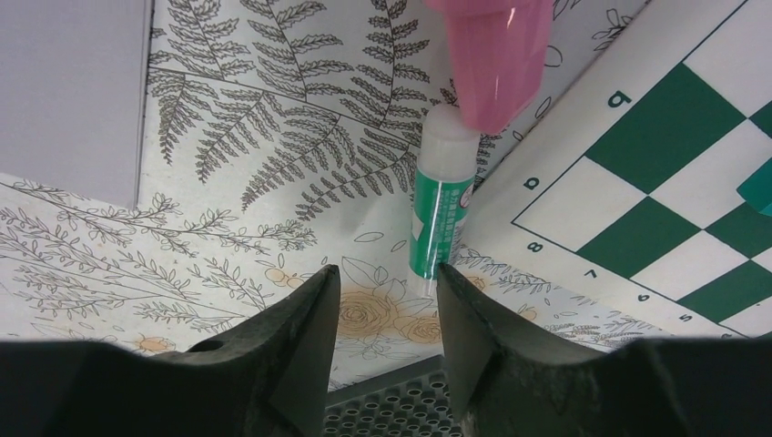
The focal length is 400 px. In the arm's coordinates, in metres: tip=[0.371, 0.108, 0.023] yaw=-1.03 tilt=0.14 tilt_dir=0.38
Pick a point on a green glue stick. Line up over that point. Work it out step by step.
Green glue stick: at (446, 172)
Where the gripper would land: (386, 235)
Offset right in the image ≈ 0.018 m
Offset up in the image ≈ 0.044 m
Image right, in the arm's axes = (cos(yaw), sin(yaw)) = (cos(-1.03), sin(-1.03)) = (0.515, -0.857)
Image up, in the arm's axes = (-sin(yaw), cos(yaw)) = (0.857, 0.515)
Move = offset right · image right + offset up · image up = 0.018 · (0.515, -0.857) + 0.044 · (0.857, 0.515) = (0.047, 0.007) m
New position = tip + move = (0.371, 0.108) + (0.047, 0.007) = (0.418, 0.115) m
Length of the move = √(0.047² + 0.007²) = 0.048 m
Lined up already (within 0.02 m)? 0.048 ≥ 0.02, so no
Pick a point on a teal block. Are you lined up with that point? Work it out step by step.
Teal block: at (754, 190)
Where the gripper would land: (386, 235)
Offset right in the image ≈ 0.134 m
Offset up in the image ≈ 0.026 m
Image right, in the arm's axes = (cos(yaw), sin(yaw)) = (cos(-1.03), sin(-1.03)) = (0.515, -0.857)
Image up, in the arm's axes = (-sin(yaw), cos(yaw)) = (0.857, 0.515)
Move = offset right · image right + offset up · image up = 0.134 · (0.515, -0.857) + 0.026 · (0.857, 0.515) = (0.091, -0.101) m
New position = tip + move = (0.371, 0.108) + (0.091, -0.101) = (0.462, 0.007) m
Length of the move = √(0.091² + (-0.101)²) = 0.136 m
Lined up (within 0.02 m)? 0.136 ≥ 0.02, so no
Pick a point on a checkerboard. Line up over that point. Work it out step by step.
Checkerboard: at (642, 232)
Where the gripper would land: (386, 235)
Offset right in the image ≈ 0.106 m
Offset up in the image ≈ 0.000 m
Image right, in the arm's axes = (cos(yaw), sin(yaw)) = (cos(-1.03), sin(-1.03)) = (0.515, -0.857)
Image up, in the arm's axes = (-sin(yaw), cos(yaw)) = (0.857, 0.515)
Move = offset right · image right + offset up · image up = 0.106 · (0.515, -0.857) + 0.000 · (0.857, 0.515) = (0.055, -0.091) m
New position = tip + move = (0.371, 0.108) + (0.055, -0.091) = (0.426, 0.017) m
Length of the move = √(0.055² + (-0.091)²) = 0.106 m
Lined up already (within 0.02 m)? 0.106 ≥ 0.02, so no
